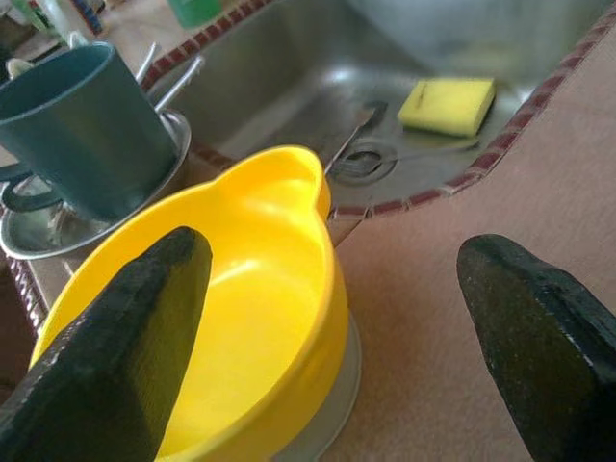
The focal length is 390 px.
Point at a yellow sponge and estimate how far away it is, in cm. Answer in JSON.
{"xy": [449, 106], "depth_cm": 45.1}
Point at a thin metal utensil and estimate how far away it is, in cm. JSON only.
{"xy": [369, 115], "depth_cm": 52.9}
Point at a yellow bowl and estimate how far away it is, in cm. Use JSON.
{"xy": [255, 218], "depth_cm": 17.6}
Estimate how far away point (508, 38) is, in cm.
38.9
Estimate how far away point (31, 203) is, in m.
0.275
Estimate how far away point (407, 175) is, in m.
0.447
